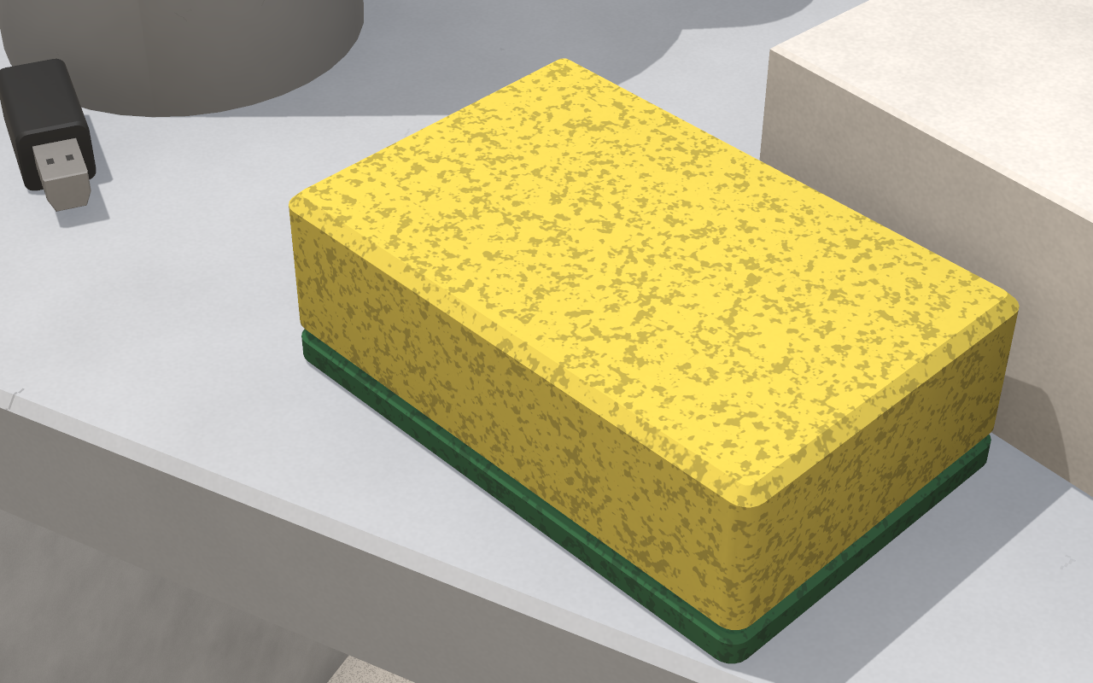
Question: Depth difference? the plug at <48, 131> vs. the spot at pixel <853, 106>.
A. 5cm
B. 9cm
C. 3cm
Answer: A

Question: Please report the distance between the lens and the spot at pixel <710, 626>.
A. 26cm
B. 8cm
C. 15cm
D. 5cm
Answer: A

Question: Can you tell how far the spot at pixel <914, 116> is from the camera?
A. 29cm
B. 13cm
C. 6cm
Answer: A

